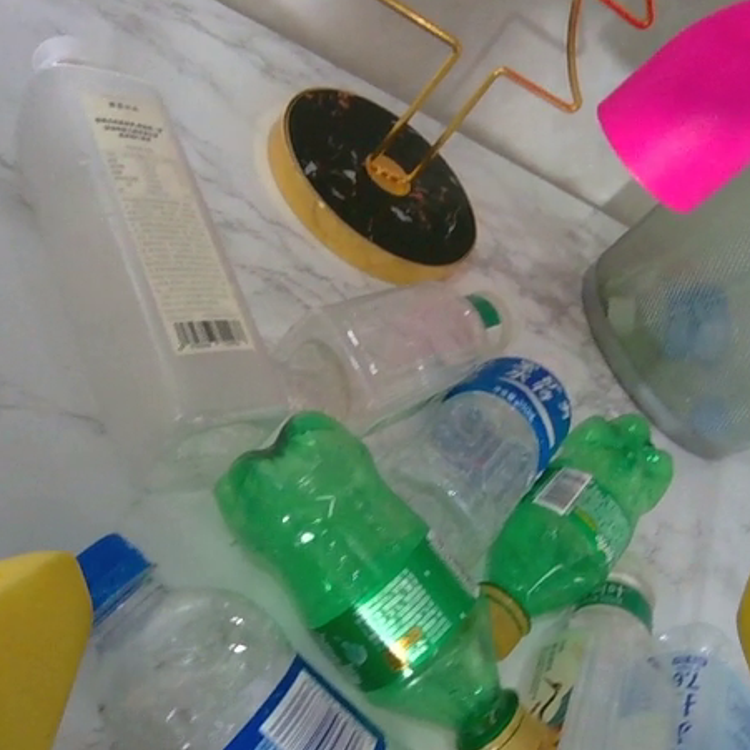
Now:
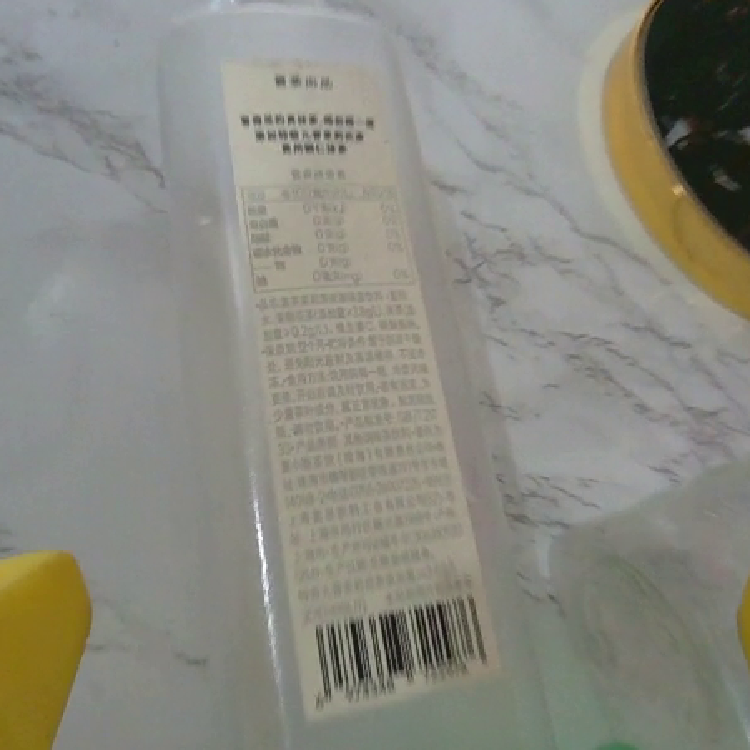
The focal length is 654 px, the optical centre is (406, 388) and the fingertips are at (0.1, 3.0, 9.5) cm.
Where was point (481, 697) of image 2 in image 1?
[246, 355]
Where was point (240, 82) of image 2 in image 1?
[91, 101]
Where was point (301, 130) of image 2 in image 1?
[127, 128]
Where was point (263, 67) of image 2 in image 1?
[102, 96]
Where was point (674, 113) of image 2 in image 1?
[307, 158]
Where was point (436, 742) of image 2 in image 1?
[231, 368]
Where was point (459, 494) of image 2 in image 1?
[227, 284]
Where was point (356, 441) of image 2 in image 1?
[178, 257]
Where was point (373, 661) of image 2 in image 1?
[200, 336]
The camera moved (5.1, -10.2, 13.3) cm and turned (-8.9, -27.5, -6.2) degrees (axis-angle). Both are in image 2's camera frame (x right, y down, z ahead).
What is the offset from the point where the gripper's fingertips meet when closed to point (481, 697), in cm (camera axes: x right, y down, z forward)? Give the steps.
Same point in image 1: (246, 355)
Lens distortion: small
Corrected for the turn = (246, 355) rotated by (8.9, 27.5, 6.2) degrees = (577, 249)
Disparity in y = 249 - 697 = -448 px
Pixels from centre = 249 - 388 = -139 px
Depth = (focal length * move down - pixels from centre * move ahead) / disparity = (654 * (-10.2) - (-139) * 13.3) / (-448) = (-6670.8 - (-1848.7)) / (-448) = -4822.1 / (-448) = 10.8 cm
Right of the camera = (x - centre x) * depth / focal length = (481 - 406) * 10.8 / 654 = 1.2 cm
Down from the camera = (y - centre y) * depth / focal length = (697 - 388) * 10.8 / 654 = 5.1 cm
From the fingertips = (right, down, depth) - fingertips = (1.2, 5.1, 10.8) - (0.1, 3.0, 9.5) = (1.1, 2.1, 1.3) cm
Between the fingers? no
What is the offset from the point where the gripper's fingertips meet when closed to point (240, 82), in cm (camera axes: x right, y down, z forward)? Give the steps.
Same point in image 1: (91, 101)
Lens distortion: small
Corrected for the turn = (91, 101) rotated by (8.9, 27.5, 6.2) degrees = (452, -12)
Disparity in x = 452 - 240 = 212 px
Pixels from centre = 452 - 406 = 46 px
Depth = (focal length * move right - pixels from centre * move ahead) / disparity = (654 * 5.1 - 46 * 13.3) / 212 = (3335.4 - 611.8) / 212 = 2723.6 / 212 = 12.8 cm
Right of the camera = (x - centre x) * depth / focal length = (240 - 406) * 12.8 / 654 = -3.2 cm
Down from the camera = (y - centre y) * depth / focal length = (82 - 388) * 12.8 / 654 = -6.0 cm
From the fingertips = (right, down, depth) - fingertips = (-3.2, -6.0, 12.8) - (0.1, 3.0, 9.5) = (-3.3, -9.0, 3.3) cm
Between the fingers? no
